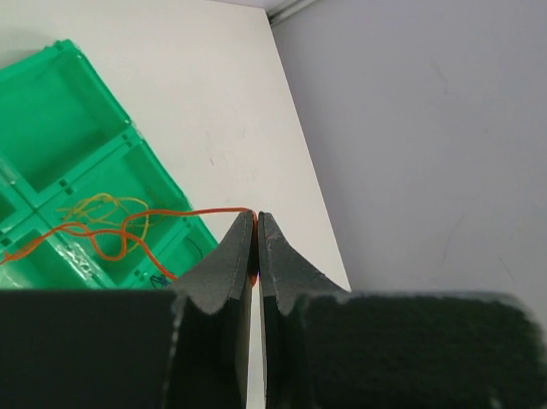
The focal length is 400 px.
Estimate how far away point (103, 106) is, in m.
0.477
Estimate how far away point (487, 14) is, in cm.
65.6
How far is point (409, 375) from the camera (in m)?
0.029
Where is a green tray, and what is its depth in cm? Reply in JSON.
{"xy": [41, 117], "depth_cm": 44.8}
